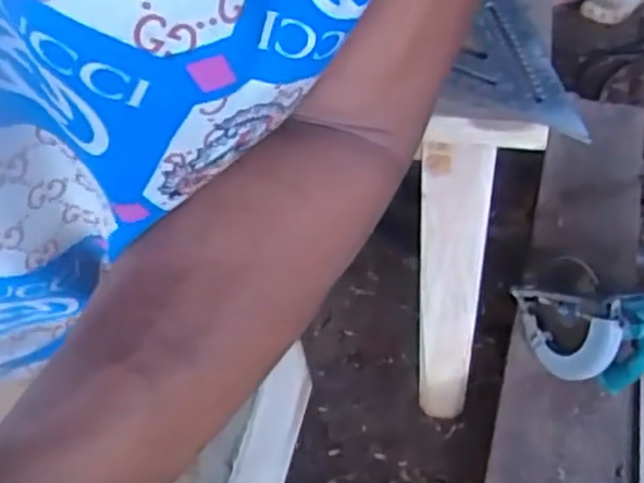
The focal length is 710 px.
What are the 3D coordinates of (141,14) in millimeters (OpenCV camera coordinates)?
(-45, -57, 195)

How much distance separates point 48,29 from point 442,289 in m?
0.92

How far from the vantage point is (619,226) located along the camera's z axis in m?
1.37

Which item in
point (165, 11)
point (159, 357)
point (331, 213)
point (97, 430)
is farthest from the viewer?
point (331, 213)

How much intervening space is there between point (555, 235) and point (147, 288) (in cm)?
120.4

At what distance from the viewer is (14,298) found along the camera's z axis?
0.33 metres

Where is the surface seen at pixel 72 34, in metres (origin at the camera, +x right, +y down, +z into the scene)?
(-0.065, -0.054, 0.201)

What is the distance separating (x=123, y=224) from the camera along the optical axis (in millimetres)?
283

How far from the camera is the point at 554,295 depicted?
1144 mm

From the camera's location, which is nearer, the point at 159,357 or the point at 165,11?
the point at 165,11

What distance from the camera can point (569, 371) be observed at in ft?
3.58

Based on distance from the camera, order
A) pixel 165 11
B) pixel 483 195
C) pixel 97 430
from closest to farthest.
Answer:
1. pixel 165 11
2. pixel 97 430
3. pixel 483 195

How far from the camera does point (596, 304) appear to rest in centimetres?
104.1

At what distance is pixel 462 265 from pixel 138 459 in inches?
32.70

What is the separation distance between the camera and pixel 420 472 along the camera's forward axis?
50.80 inches

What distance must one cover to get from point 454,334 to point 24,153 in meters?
0.95

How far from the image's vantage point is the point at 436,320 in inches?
44.22

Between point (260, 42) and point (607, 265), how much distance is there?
118.7 centimetres

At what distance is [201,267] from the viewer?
278mm

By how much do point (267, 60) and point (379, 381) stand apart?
124.0 centimetres

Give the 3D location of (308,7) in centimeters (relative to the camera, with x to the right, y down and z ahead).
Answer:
(-0.3, -6.9, 22.0)

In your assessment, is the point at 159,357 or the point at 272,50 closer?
the point at 272,50

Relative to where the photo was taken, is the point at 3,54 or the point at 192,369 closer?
the point at 3,54
